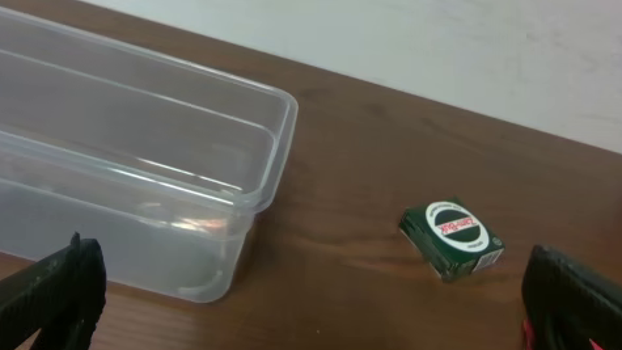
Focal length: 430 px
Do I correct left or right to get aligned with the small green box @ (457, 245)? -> Right.
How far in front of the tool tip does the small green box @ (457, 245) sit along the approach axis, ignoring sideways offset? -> About 7.6 in.
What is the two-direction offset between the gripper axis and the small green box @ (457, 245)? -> 4.5 in to the right, 6.2 in down.
